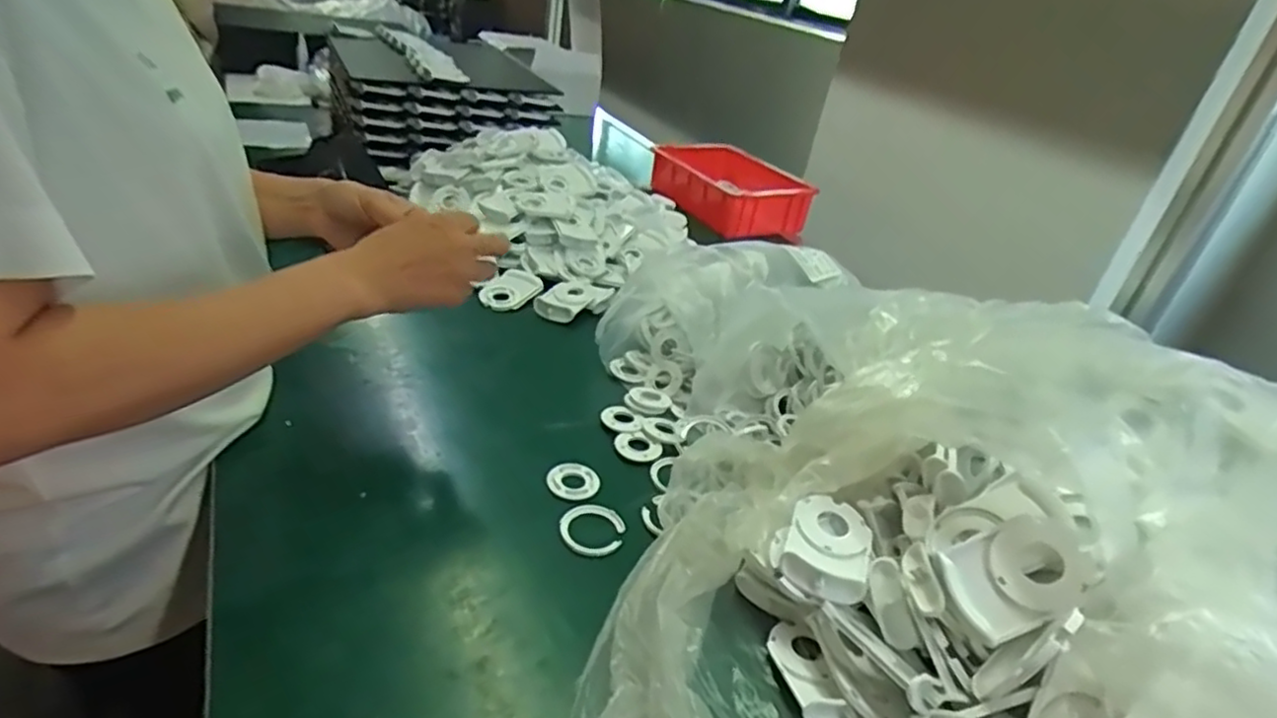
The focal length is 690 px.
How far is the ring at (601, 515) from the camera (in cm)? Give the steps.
Edges: (558, 529), (626, 529)
Real span ≈ 5.5 cm
Apparent span = 626 - 558 = 68 px
Distance = focal length × real span / apparent span = 690 × 5.5 / 68 = 55.8 cm
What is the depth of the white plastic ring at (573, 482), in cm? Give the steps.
Edges: (546, 482), (601, 482)
Real span ≈ 4.8 cm
Apparent span = 601 - 546 = 55 px
Distance = focal length × real span / apparent span = 690 × 4.8 / 55 = 60.2 cm
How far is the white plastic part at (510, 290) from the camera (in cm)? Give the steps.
Edges: (484, 306), (535, 275)
Real span ≈ 7.8 cm
Apparent span = √((535 - 484)² + (306 - 275)²) = 60 px
Distance = focal length × real span / apparent span = 690 × 7.8 / 60 = 89.7 cm
